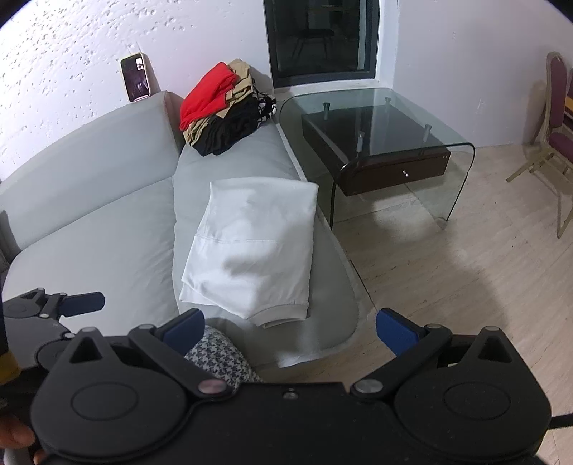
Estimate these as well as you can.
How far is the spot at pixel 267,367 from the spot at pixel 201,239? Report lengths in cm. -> 23.9 cm
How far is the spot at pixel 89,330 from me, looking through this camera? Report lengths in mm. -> 67 mm
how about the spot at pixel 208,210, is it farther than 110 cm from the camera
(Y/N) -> N
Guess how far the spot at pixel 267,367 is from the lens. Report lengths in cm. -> 35.3 cm
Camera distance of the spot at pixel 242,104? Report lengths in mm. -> 550 mm
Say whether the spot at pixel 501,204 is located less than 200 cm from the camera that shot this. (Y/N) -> Y
